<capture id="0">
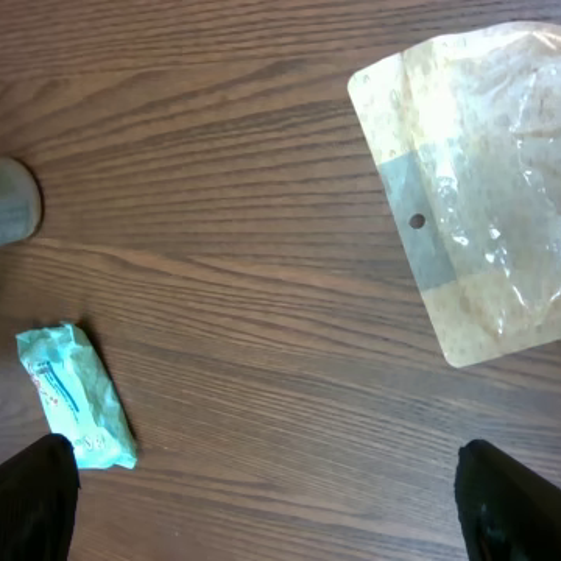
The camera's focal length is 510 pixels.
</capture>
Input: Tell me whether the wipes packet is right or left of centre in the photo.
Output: left
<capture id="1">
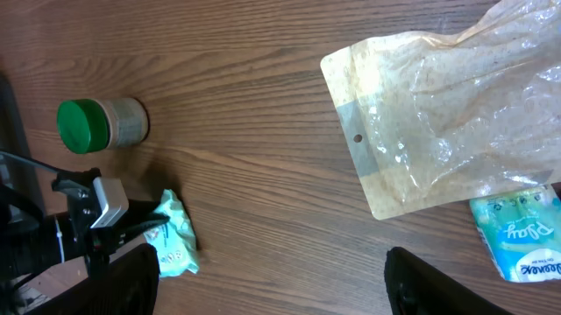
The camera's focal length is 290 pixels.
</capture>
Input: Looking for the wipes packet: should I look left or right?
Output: right
